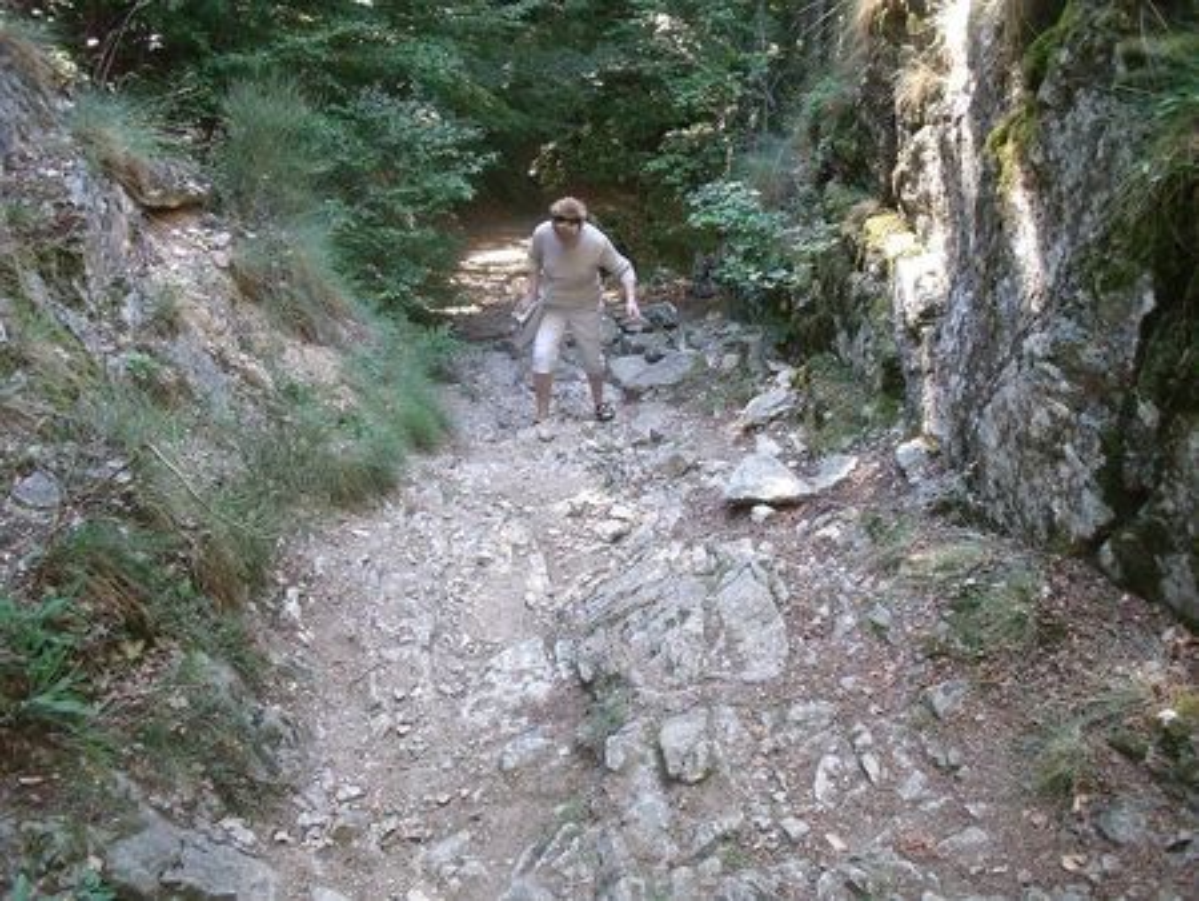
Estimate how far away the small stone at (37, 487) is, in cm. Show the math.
Endpoints: (12, 490), (61, 491)
Actual span ≈ 17.6 cm
Span in the image = √((61 − 12)² + (491 − 490)²) = 49 px
Focal length ≈ 990 px
Distance from the camera = focal length × actual span ÷ span in the image = 990 × 17.6 ÷ 49 = 355.6 cm
